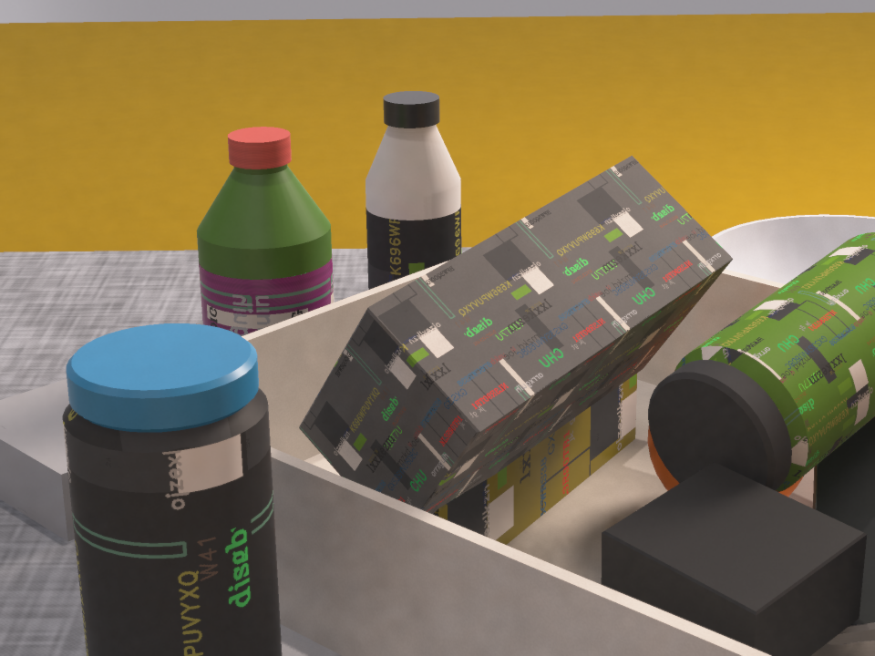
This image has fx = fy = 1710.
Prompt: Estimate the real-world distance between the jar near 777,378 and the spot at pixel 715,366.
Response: about 24 millimeters

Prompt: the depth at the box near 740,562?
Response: about 601 millimeters

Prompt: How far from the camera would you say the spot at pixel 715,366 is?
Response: about 657 millimeters

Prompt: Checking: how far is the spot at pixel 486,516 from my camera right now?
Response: about 727 millimeters

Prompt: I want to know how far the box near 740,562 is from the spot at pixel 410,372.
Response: about 138 millimeters

